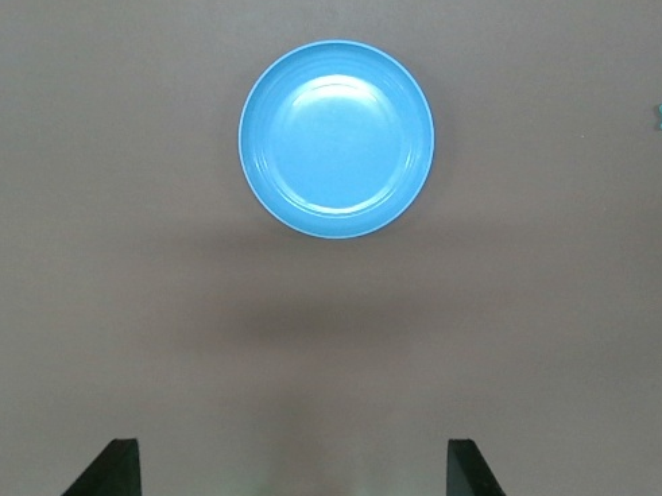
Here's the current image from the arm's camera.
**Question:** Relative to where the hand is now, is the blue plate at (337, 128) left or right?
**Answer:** Right, I think.

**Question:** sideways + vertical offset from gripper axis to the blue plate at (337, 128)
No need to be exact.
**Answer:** Go 2 cm to the right and 16 cm up.

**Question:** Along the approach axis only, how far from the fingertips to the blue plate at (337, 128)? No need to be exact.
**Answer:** About 39 cm.

